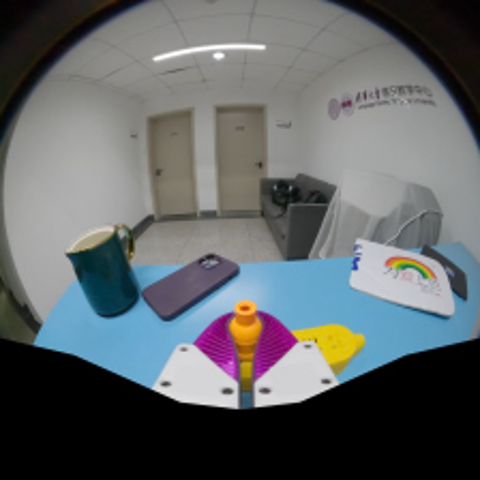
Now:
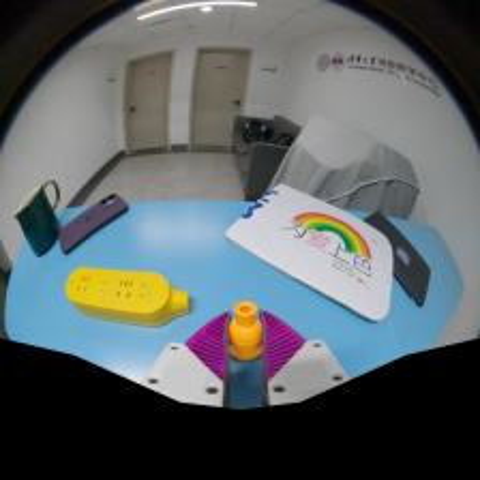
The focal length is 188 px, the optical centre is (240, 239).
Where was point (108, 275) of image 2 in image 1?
hidden
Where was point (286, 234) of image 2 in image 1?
[387, 277]
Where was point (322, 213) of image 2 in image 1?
[399, 256]
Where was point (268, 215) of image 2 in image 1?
[368, 265]
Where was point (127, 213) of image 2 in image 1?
[238, 275]
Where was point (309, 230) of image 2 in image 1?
[399, 270]
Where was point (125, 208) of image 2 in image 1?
[236, 270]
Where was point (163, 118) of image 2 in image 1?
[191, 184]
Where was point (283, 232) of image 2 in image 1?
[385, 275]
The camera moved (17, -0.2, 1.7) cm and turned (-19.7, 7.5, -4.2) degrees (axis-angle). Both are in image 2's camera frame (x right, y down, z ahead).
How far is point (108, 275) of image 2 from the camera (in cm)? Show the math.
Match in image 1: hidden, so can't triangulate
Depth: about 18.0 cm
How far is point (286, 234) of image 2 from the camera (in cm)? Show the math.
Match in image 1: (387, 277)
Lens distortion: too large to triangulate
Depth: about 30.5 cm
